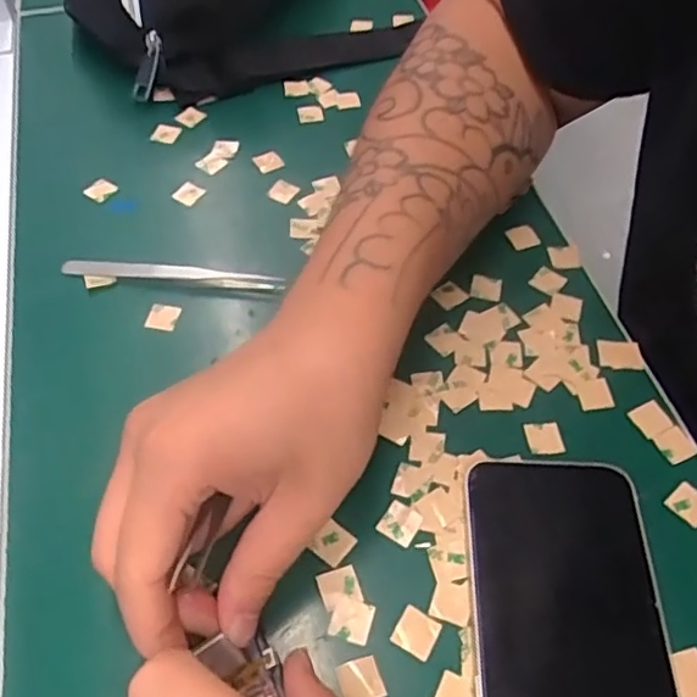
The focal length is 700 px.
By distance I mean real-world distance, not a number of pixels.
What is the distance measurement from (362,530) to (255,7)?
0.360m

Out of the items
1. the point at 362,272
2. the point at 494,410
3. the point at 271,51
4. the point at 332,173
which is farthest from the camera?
the point at 271,51

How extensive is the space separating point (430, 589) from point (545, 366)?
12.3 centimetres

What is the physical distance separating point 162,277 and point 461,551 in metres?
0.204

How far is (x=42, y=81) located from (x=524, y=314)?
356 mm

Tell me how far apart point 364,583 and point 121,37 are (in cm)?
38.2

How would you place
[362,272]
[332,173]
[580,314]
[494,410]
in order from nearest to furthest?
[362,272] → [494,410] → [580,314] → [332,173]

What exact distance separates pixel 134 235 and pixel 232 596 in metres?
0.221

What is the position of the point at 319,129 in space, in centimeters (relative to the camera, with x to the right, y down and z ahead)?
(-1.8, -14.0, 44.9)

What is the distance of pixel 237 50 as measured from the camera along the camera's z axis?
0.469 meters

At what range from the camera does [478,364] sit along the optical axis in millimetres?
340

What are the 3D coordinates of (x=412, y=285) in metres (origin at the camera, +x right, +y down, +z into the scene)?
(0.026, -0.025, 0.284)

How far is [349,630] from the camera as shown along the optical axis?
265mm

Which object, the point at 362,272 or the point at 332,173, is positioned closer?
the point at 362,272

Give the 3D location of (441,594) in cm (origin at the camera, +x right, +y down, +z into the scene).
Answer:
(3.7, 9.6, 27.5)

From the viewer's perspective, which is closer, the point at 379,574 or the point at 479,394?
the point at 379,574

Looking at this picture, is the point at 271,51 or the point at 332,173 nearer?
the point at 332,173

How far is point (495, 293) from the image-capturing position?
36.5cm

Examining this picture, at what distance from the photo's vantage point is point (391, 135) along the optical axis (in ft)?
1.074

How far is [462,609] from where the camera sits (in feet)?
0.889

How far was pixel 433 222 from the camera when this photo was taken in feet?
0.995

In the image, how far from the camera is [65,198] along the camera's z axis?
40.7 centimetres

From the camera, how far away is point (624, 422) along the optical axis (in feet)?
1.051
